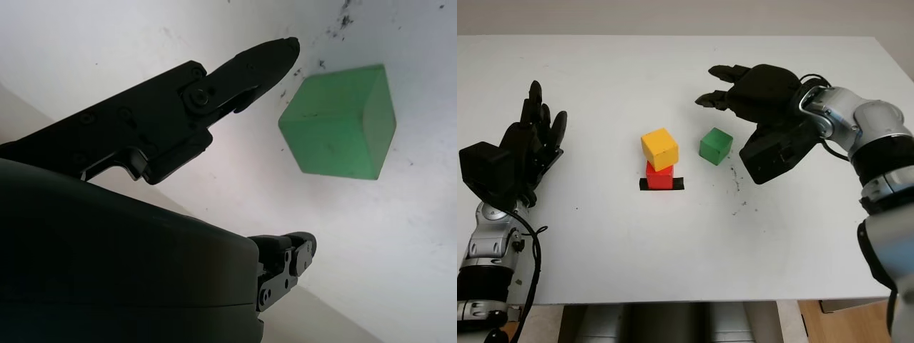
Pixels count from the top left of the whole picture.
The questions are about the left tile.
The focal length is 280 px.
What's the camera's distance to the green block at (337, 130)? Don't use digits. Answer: six inches
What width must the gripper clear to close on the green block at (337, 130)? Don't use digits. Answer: three inches
